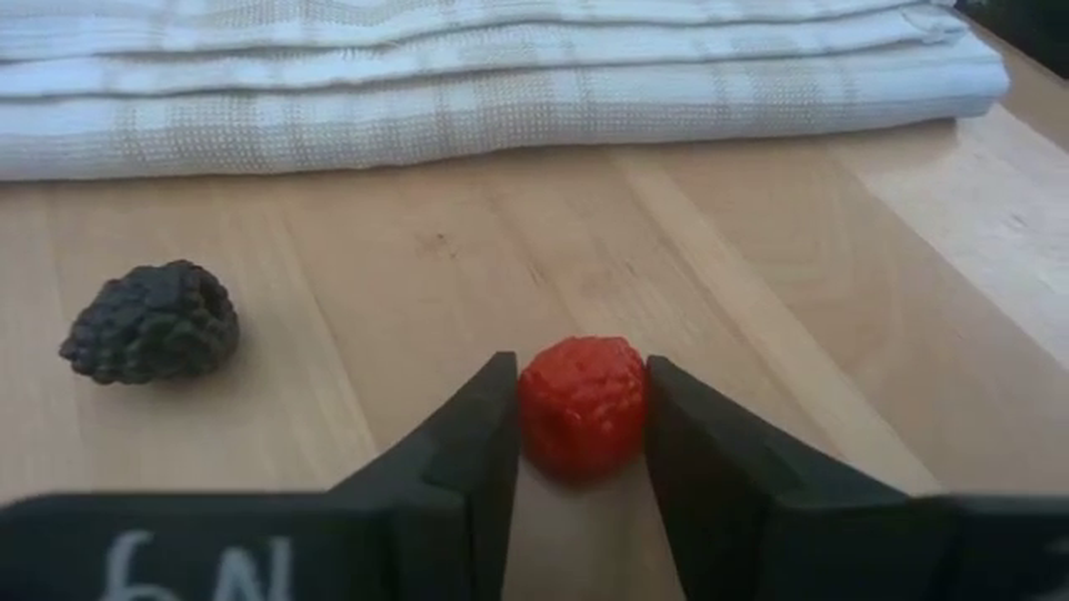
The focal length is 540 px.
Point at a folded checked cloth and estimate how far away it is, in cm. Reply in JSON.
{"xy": [503, 84], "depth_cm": 12.8}
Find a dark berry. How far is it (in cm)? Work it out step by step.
Position in the image: (152, 323)
Endpoints: (138, 268), (156, 381)
Span in the image = sqrt((156 - 138)**2 + (381 - 268)**2) = 114 px
Actual span ~ 1.9 cm
Depth = focal length * actual span / span in the image = 540 * 1.9 / 114 = 9.0 cm
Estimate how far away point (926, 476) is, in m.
0.099
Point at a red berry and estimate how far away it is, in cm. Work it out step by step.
Position in the image: (583, 406)
Endpoints: (582, 336), (582, 484)
Span in the image = 484 - 336 = 148 px
Actual span ~ 2.6 cm
Depth = focal length * actual span / span in the image = 540 * 2.6 / 148 = 9.5 cm
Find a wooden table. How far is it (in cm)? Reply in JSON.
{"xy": [869, 301], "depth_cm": 11.6}
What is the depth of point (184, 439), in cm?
8.6
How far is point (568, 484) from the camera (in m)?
0.093
